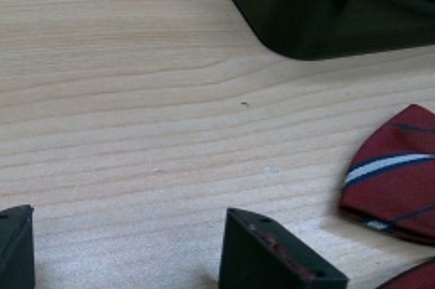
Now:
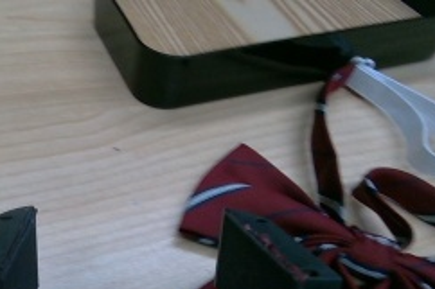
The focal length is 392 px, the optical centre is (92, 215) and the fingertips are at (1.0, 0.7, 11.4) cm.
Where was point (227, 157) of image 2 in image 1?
[392, 120]
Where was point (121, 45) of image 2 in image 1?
out of view
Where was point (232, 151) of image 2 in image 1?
[399, 114]
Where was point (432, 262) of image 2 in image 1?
out of view
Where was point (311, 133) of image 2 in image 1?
out of view
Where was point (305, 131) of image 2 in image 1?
out of view
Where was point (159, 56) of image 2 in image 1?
out of view
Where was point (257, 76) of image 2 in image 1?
[423, 25]
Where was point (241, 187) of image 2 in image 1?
[420, 158]
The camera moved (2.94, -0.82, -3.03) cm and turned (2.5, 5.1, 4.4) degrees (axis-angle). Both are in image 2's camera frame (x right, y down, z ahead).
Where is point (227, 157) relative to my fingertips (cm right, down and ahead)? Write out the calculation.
In image 1: (392, 120)
Lens distortion: small
Corrected for the turn = (392, 120) rotated by (-2.5, -5.1, -4.4) degrees = (331, 123)
Disparity in x = 331 − 227 = 104 px
Pixels from centre = 331 − 92 = 239 px
Depth = (focal length × move right − pixels from centre × move ahead) ÷ disparity = (392 × 2.94 − 239 × (-3.03)) ÷ 104 = (1152.48 − (-724.17)) ÷ 104 = 1876.65 ÷ 104 = 18.0 cm
Right of the camera = (x − centre x) × depth ÷ focal length = (227 − 92) × 18.0 ÷ 392 = 6.2 cm
Down from the camera = (y − centre y) × depth ÷ focal length = (157 − 215) × 18.0 ÷ 392 = -2.7 cm
Offset = (right, down, depth) − fingertips = (6.2, -2.7, 18.0) − (1.0, 0.7, 11.4) = (5.2, -3.4, 6.6) cm
Is that point where the fingertips would close? no
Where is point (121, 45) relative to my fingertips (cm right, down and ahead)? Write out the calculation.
In image 1: out of view, so can't triangulate
Depth ≈ 19.8 cm
Right of the camera = (x − centre x) × depth ÷ focal length = (121 − 92) × 19.8 ÷ 392 = 1.5 cm
Down from the camera = (y − centre y) × depth ÷ focal length = (45 − 215) × 19.8 ÷ 392 = -8.6 cm
Offset = (right, down, depth) − fingertips = (1.5, -8.6, 19.8) − (1.0, 0.7, 11.4) = (0.5, -9.3, 8.4) cm
Is that point where the fingertips would close? no
